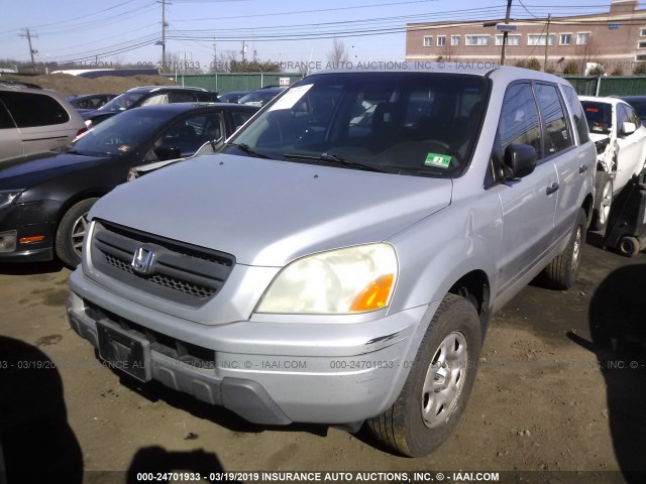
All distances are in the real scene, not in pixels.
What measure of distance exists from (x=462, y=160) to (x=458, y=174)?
0.14m

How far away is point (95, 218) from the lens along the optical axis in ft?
9.66

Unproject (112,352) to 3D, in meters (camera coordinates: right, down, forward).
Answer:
(-1.01, 0.53, 2.66)

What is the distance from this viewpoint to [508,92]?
11.5ft

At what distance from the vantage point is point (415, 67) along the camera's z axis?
3754mm

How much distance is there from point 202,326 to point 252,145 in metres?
1.70

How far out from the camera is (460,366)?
116 inches

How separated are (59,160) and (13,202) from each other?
31.4 inches

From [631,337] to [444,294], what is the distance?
251cm

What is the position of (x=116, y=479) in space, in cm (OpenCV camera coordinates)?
(-99, 114, 266)

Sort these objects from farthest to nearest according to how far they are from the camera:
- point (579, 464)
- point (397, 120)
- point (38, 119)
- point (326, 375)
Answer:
point (38, 119), point (397, 120), point (579, 464), point (326, 375)

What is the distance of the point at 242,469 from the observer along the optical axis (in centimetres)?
274

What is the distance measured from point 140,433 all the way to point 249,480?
0.72 metres

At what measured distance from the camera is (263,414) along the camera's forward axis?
2289 mm

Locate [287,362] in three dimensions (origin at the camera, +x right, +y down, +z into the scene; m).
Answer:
(-0.14, 0.48, 2.22)

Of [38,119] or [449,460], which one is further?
[38,119]

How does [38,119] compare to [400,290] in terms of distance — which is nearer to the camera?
[400,290]

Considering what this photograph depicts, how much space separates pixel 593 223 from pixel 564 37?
211 ft

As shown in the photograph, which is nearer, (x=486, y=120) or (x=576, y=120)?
(x=486, y=120)

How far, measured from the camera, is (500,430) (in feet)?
10.1

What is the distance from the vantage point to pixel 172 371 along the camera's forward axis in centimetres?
240

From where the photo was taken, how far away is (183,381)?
2383mm

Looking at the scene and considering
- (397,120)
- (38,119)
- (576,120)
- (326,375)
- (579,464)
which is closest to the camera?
(326,375)
